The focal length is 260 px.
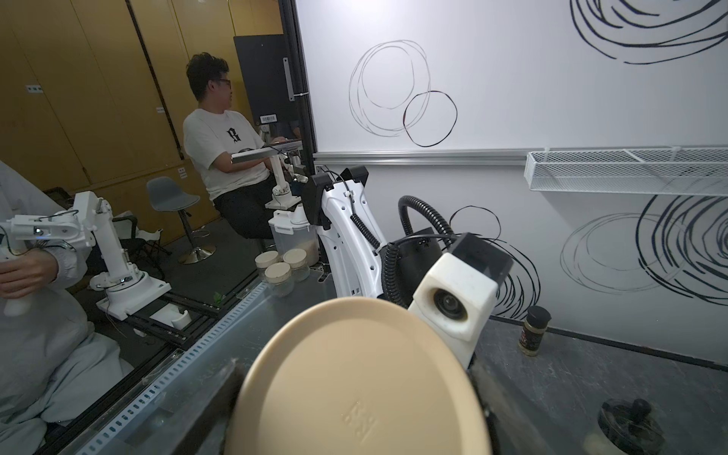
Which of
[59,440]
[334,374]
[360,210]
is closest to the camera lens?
[334,374]

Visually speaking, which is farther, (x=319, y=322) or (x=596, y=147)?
(x=596, y=147)

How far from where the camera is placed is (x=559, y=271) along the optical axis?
0.620m

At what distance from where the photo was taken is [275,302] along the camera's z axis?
0.804m

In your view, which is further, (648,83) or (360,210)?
(648,83)

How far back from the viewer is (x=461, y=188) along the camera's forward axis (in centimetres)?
63.6

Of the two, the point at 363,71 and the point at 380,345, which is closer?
the point at 380,345

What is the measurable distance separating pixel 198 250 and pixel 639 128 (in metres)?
3.182

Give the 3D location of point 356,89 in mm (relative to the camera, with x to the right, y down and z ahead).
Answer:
(1, -321, 639)

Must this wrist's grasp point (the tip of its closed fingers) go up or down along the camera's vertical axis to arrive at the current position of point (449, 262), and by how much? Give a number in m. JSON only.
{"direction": "up", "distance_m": 0.033}

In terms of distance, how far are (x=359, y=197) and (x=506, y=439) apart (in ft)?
1.138

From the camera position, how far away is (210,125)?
4.943 feet

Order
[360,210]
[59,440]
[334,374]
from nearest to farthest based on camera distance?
[334,374], [360,210], [59,440]

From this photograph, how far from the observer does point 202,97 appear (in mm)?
1493

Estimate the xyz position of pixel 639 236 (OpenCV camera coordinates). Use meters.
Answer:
(0.593, 0.019, 0.532)

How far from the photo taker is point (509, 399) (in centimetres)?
7.3

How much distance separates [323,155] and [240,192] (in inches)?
43.93

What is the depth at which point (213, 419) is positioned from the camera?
74mm

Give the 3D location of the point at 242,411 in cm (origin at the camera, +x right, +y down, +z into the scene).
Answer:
(-3.3, 5.0, 7.4)

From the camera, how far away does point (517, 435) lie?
68 millimetres

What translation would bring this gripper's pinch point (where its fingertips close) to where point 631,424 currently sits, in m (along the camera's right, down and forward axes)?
(0.374, 0.200, 0.251)

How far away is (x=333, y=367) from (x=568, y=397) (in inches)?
25.22

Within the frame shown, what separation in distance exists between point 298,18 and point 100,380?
3.579ft

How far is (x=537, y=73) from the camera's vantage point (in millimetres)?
492

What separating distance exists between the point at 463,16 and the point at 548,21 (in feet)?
0.483

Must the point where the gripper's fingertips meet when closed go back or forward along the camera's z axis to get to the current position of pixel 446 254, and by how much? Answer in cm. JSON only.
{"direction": "forward", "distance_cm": 4.0}

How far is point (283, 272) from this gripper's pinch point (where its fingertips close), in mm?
742
